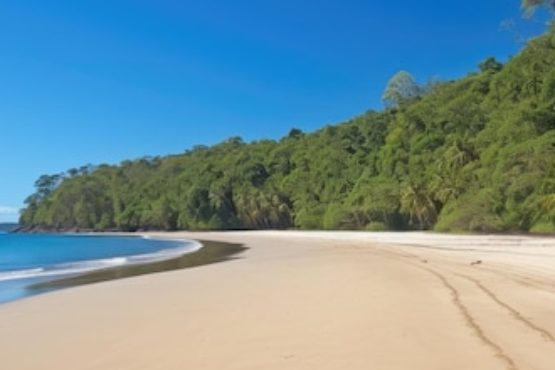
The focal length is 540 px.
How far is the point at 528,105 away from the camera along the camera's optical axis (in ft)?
132

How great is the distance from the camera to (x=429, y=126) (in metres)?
65.2

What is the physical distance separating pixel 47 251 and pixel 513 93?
4263 cm

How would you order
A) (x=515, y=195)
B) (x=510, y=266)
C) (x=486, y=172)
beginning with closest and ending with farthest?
(x=510, y=266)
(x=515, y=195)
(x=486, y=172)

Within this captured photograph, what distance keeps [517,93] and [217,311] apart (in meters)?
46.1

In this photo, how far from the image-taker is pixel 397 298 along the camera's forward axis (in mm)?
9016

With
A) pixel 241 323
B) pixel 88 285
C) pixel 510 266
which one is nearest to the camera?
pixel 241 323

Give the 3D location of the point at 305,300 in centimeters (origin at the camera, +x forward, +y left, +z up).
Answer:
(1001, -55, -210)

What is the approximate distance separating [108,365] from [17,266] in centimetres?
2612

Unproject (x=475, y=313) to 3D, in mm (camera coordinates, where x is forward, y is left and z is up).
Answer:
(6892, -2626, -1716)

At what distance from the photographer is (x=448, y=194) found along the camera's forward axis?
46.9 metres

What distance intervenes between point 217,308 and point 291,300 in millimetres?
1318

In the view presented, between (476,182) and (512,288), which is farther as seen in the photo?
(476,182)

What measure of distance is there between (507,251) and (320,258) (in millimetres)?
7882

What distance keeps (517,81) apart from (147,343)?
4856 cm

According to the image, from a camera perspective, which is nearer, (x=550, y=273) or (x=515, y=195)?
(x=550, y=273)

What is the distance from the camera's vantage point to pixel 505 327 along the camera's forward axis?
5.85m

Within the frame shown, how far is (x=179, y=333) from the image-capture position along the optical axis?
771 cm

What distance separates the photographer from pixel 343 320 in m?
7.37

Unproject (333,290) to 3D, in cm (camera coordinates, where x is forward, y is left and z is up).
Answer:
(1112, -119, -215)

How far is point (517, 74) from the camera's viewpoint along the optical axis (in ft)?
158

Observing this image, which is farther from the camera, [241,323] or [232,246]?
[232,246]

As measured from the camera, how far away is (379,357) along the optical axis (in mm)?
5158
